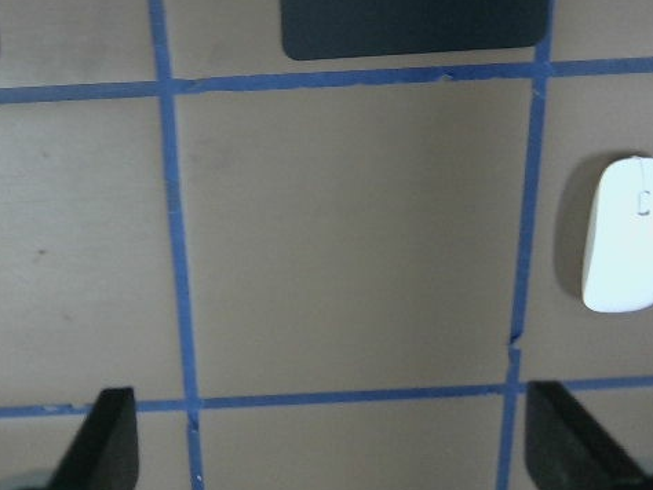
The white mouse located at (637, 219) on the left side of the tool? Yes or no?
No.

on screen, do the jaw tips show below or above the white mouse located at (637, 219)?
Below.

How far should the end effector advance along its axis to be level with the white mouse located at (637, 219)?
About 23.0cm.

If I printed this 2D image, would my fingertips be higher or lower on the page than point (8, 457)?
Higher.

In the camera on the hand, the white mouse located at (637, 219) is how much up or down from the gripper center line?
0.1cm up.

